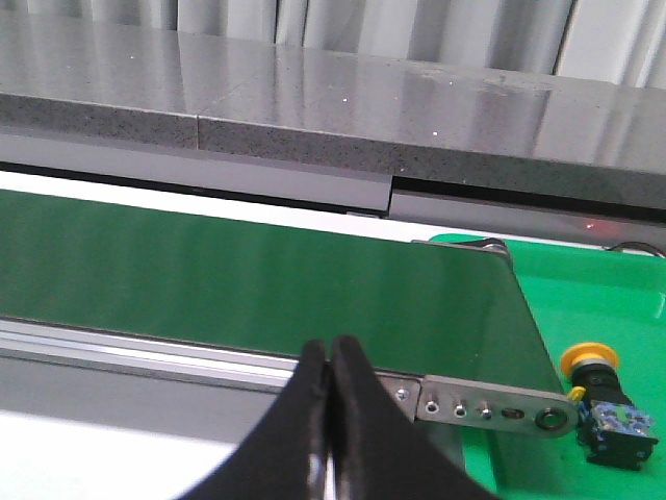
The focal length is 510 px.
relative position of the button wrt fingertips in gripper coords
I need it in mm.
right 164mm; down 129mm; forward 154mm
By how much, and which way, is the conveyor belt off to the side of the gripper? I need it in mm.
left 46mm
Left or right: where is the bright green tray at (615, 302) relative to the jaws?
right
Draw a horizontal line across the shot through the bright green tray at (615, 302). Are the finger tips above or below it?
below
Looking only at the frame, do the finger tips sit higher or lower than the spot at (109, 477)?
higher
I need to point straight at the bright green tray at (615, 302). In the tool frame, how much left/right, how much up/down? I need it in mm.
right 249mm; down 140mm
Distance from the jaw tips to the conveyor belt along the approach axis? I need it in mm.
approx. 190mm
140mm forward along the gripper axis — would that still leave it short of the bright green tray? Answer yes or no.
yes
